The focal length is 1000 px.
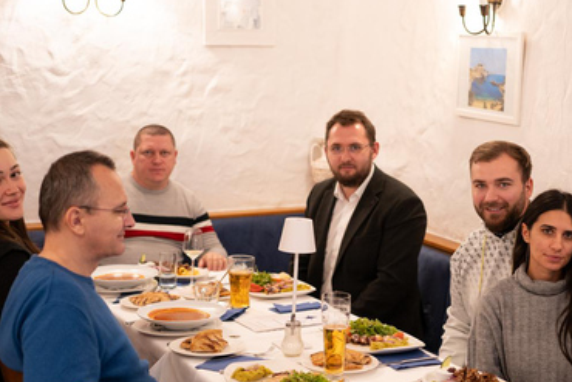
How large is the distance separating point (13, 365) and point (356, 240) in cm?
209

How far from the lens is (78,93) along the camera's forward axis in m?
6.01

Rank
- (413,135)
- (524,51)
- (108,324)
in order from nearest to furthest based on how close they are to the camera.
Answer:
(108,324), (524,51), (413,135)

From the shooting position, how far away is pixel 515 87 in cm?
493

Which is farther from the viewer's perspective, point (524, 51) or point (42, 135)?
point (42, 135)

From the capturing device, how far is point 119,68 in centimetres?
609

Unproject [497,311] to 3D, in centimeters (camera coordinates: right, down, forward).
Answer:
(69, 40, 323)

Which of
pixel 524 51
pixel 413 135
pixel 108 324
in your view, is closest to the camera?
pixel 108 324

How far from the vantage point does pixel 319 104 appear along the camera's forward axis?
21.8ft

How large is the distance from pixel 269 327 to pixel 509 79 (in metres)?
2.04

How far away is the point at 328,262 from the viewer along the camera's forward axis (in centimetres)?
478

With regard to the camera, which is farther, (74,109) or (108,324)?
(74,109)

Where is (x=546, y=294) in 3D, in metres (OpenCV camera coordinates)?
(0.84, 0.34, 3.16)

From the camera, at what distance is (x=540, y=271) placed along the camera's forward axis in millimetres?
3206

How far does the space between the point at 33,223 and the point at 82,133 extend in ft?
1.93

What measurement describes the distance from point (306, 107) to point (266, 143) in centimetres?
36

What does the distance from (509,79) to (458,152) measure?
64 centimetres

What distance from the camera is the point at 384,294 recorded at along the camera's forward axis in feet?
14.6

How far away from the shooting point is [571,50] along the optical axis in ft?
14.9

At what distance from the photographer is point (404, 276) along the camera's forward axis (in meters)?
4.50

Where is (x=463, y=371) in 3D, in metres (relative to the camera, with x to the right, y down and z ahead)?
(0.52, 0.54, 2.93)

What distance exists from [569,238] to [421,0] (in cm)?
286
